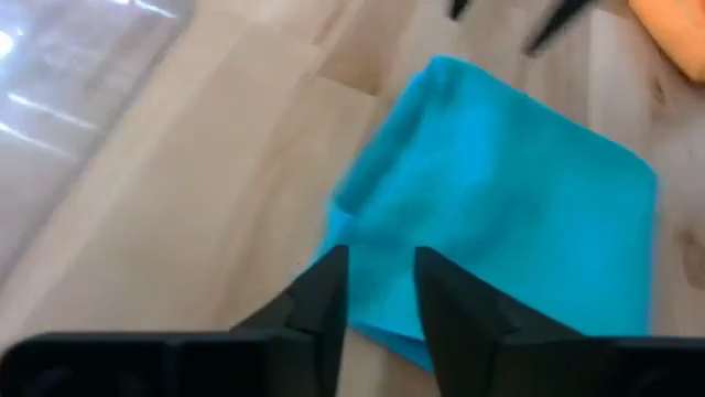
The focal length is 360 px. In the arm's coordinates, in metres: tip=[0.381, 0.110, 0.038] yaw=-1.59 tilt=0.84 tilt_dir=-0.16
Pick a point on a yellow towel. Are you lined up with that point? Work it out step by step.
Yellow towel: pixel (672, 18)
Going straight down, the gripper lands at: (363, 297)
Error right in the image ≈ 0.230 m
Error up in the image ≈ 0.207 m
Image right, in the arm's axes = (cos(yaw), sin(yaw)) = (cos(-1.59), sin(-1.59)) = (-0.019, -1.000)
Image up, in the arm's axes = (-sin(yaw), cos(yaw)) = (1.000, -0.019)
Move = error right × image right + error up × image up = 0.230 × (-0.019, -1.000) + 0.207 × (1.000, -0.019) = (0.203, -0.234) m
New position = tip + move = (0.381, 0.110) + (0.203, -0.234) = (0.584, -0.124) m
Length of the move = √(0.203² + (-0.234)²) = 0.310 m
Lined up (within 0.02 m)? 0.310 ≥ 0.02, so no
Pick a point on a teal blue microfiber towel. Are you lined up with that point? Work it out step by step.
Teal blue microfiber towel: pixel (483, 181)
Going straight down, the gripper lands at: (363, 297)
Error right in the image ≈ 0.059 m
Error up in the image ≈ 0.057 m
Image right, in the arm's axes = (cos(yaw), sin(yaw)) = (cos(-1.59), sin(-1.59)) = (-0.019, -1.000)
Image up, in the arm's axes = (-sin(yaw), cos(yaw)) = (1.000, -0.019)
Move = error right × image right + error up × image up = 0.059 × (-0.019, -1.000) + 0.057 × (1.000, -0.019) = (0.056, -0.060) m
New position = tip + move = (0.381, 0.110) + (0.056, -0.060) = (0.437, 0.050) m
Length of the move = √(0.056² + (-0.060)²) = 0.082 m
Lined up (within 0.02 m)? 0.082 ≥ 0.02, so no
